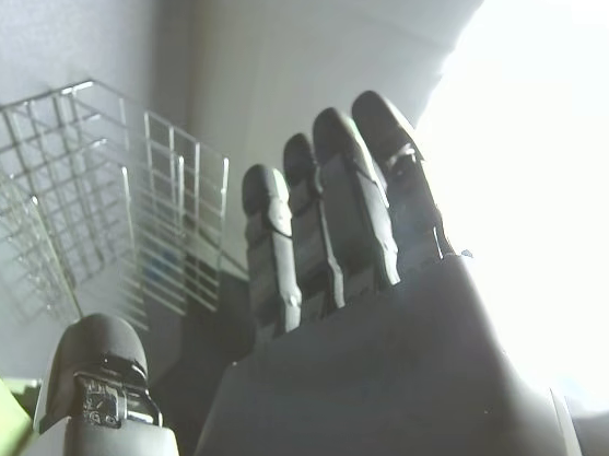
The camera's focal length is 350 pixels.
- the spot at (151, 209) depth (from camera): 46.7 centimetres
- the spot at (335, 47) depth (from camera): 36.7 centimetres
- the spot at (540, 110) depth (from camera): 33.9 centimetres
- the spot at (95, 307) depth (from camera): 46.9 centimetres
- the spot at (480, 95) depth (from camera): 34.8 centimetres
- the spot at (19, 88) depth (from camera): 26.4 centimetres
